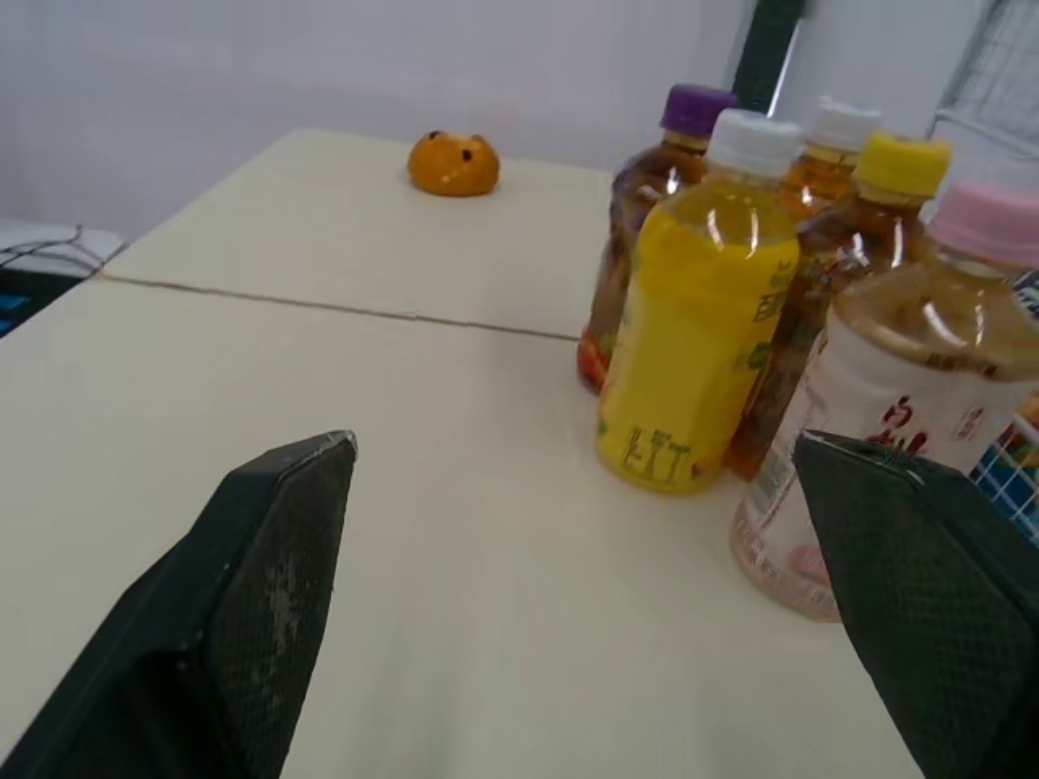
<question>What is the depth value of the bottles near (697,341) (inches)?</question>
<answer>Approx. 9.6 in</answer>
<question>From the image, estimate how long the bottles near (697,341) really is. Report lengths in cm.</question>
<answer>Approx. 15.6 cm</answer>
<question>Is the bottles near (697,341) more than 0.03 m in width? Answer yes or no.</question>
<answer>Yes</answer>
